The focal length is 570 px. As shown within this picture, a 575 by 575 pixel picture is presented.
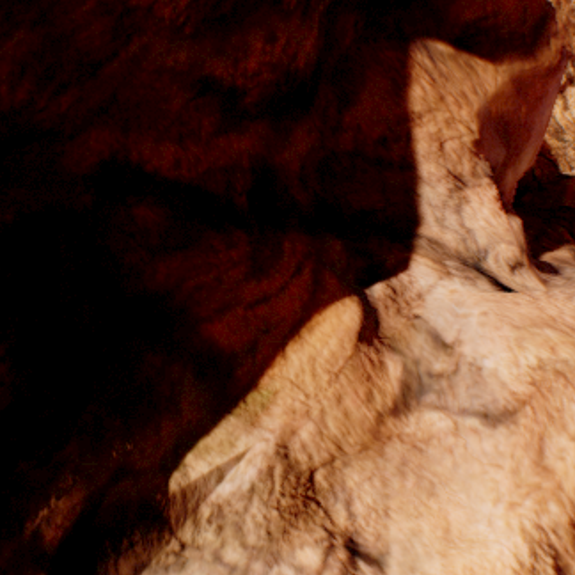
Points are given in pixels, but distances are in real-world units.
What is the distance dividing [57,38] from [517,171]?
18.2 ft

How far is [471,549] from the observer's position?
375 cm

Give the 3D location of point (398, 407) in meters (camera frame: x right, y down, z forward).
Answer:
(0.71, 0.81, 4.18)

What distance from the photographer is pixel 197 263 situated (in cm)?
372

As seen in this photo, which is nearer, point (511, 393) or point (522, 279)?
point (511, 393)

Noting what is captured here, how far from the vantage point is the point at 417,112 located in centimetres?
542

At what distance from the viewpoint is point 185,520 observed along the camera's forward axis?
10.8ft

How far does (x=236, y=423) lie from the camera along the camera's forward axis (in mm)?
3526

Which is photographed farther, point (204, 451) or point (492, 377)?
point (492, 377)

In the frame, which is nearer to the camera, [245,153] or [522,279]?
[245,153]

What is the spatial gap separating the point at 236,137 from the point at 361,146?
1.33 metres

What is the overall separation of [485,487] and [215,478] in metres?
1.79

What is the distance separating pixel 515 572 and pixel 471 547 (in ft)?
0.89

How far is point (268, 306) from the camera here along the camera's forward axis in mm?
3900

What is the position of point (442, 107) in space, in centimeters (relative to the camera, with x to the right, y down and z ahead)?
(139, -170, 550)

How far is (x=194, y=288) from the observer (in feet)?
12.0

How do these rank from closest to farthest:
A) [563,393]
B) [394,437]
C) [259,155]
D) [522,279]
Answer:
[394,437] < [563,393] < [259,155] < [522,279]

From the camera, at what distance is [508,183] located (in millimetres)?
7064

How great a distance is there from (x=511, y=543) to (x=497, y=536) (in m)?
0.08

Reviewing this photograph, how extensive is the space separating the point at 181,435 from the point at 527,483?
7.52ft

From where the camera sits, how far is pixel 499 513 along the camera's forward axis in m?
3.96

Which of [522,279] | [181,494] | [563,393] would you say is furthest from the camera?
[522,279]

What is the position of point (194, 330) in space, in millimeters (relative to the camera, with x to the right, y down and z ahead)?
(-618, 268, 3588)
